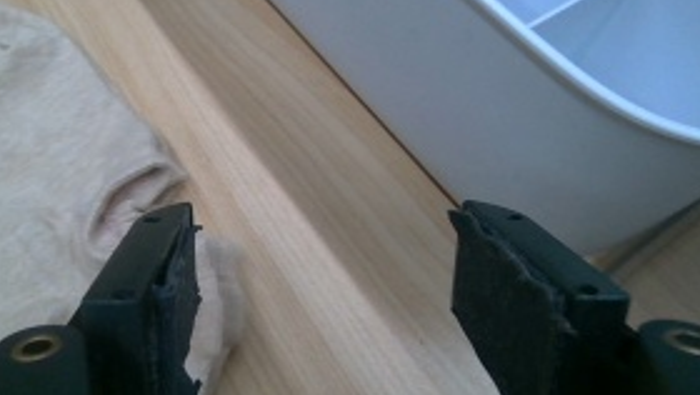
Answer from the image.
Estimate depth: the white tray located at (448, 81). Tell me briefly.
About 15.1 cm.
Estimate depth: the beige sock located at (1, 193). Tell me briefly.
About 17.0 cm.
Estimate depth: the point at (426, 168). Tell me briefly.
About 19.2 cm.
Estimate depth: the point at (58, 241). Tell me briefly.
About 16.3 cm.
